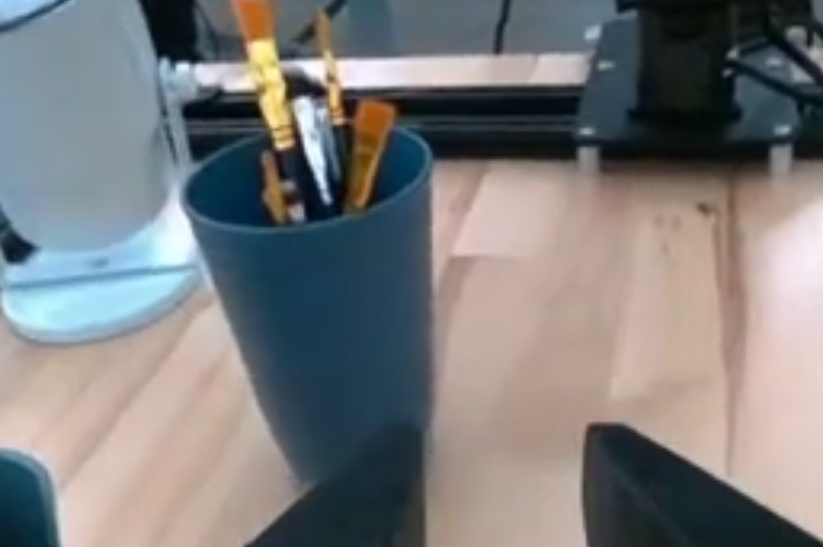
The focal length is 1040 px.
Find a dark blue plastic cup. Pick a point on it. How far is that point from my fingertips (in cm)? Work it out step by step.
Where the fingertips would meet: pixel (511, 478), depth ≈ 11.0 cm
Dark blue plastic cup: pixel (325, 286), depth ≈ 33.2 cm
Forward = object depth - fingertip depth = 33.2 - 11.0 = 22.2 cm
Right of the fingertips ≈ -3.9 cm
Down from the fingertips ≈ -2.2 cm
Distance = √(forward² + right² + down²) = √(22.2² + (-3.9)² + (-2.2)²) = 22.6 cm
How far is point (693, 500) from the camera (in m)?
0.084
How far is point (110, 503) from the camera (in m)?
0.407
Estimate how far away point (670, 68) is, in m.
0.583
